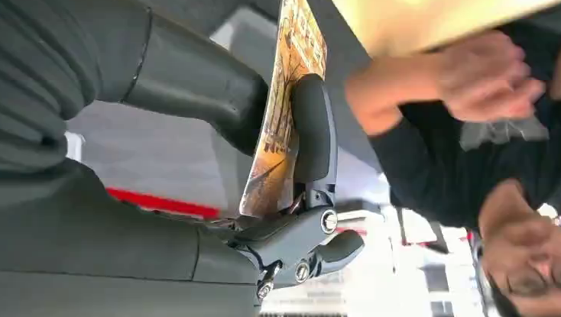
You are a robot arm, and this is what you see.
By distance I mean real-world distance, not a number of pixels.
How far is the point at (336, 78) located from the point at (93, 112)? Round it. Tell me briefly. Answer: The distance is about 1.6 meters.
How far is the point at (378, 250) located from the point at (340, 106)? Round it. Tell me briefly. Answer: The distance is about 3.0 meters.
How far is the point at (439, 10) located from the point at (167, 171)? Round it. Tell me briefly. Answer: The distance is about 3.3 meters.
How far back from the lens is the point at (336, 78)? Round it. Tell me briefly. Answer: It's about 1.9 meters away.
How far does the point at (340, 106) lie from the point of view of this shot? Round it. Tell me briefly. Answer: That's 2.3 meters.
